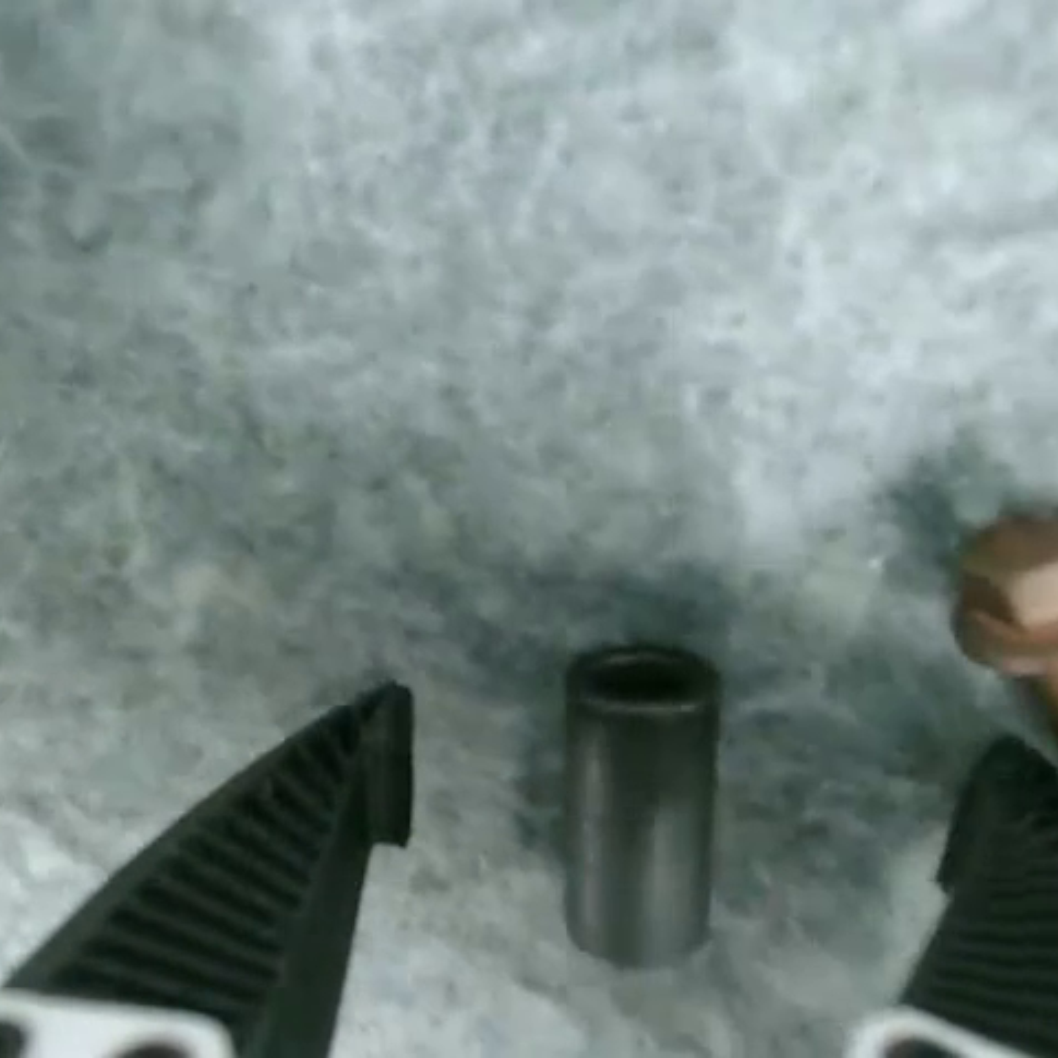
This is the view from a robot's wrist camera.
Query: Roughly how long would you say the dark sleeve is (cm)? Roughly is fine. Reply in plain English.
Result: That's around 4 cm.
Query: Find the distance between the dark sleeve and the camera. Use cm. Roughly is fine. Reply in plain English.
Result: About 11 cm from the camera.
